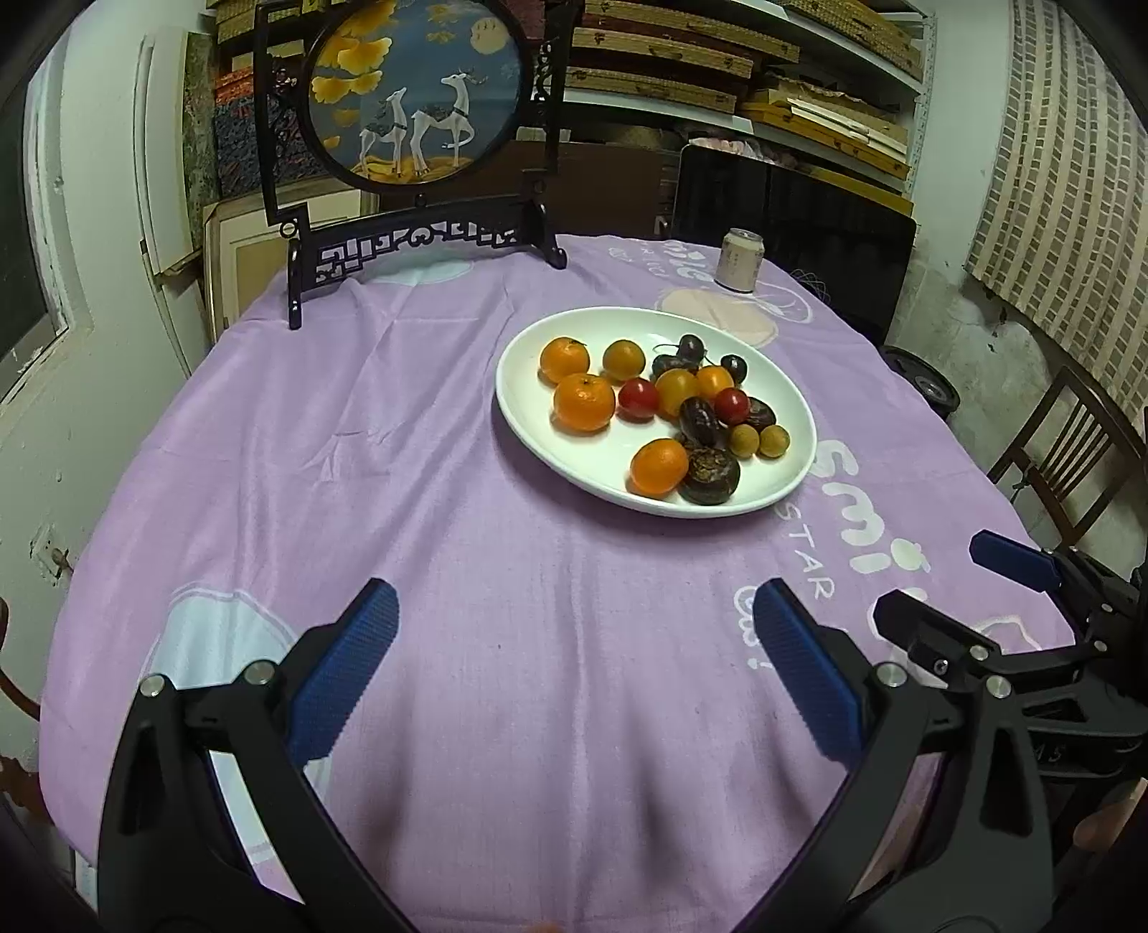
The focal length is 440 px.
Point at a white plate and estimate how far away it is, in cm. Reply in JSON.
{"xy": [595, 461], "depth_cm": 30.3}
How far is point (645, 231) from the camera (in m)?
1.218
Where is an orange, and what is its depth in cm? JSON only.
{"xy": [583, 400], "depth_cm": 30.5}
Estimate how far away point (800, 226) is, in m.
1.135
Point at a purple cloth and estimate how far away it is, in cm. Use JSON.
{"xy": [575, 740], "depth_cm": 17.4}
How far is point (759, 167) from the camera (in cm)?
101.6
